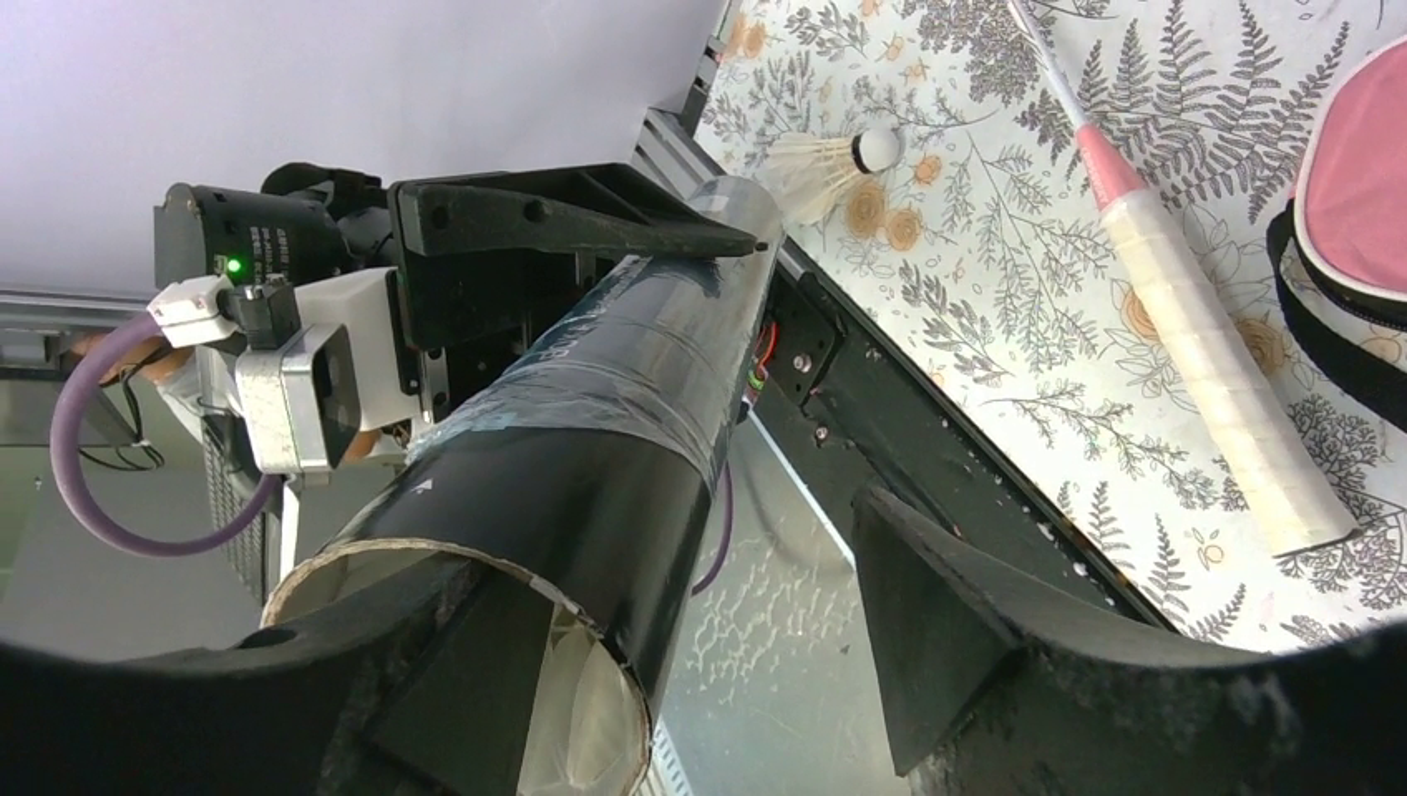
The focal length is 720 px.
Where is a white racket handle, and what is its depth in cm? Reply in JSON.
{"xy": [1301, 514], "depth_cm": 26.8}
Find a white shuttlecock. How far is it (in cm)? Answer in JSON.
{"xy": [813, 169], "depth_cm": 48.2}
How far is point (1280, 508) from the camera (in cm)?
27.3
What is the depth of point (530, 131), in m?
0.737
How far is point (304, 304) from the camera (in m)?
0.238
